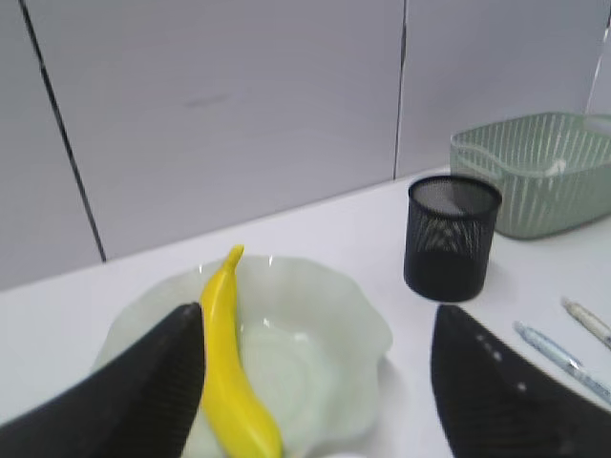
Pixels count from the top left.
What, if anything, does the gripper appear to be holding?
Nothing appears to be held.

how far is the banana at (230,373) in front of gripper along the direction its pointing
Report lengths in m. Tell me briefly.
0.172 m ahead.

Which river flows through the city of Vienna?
The Danube flows through Vienna.

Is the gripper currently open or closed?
The gripper is open, with a gap visible between its two dark fingers.

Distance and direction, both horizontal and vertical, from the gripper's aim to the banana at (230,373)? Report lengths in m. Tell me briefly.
0.057 m to the left and 0.153 m down, roughly.

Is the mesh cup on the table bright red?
No, the mesh cup is black.

